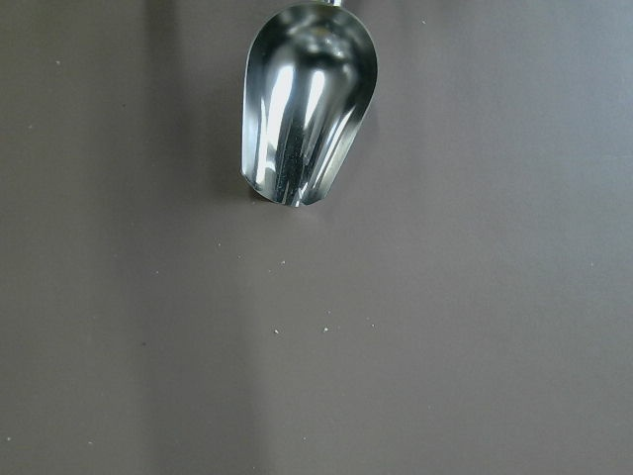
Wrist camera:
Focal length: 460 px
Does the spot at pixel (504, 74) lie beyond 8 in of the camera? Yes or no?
yes
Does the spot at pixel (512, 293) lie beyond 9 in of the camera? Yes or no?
yes
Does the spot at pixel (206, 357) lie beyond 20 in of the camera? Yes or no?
no
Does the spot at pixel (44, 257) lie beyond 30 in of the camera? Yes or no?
no
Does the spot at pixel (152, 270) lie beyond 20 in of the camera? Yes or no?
no
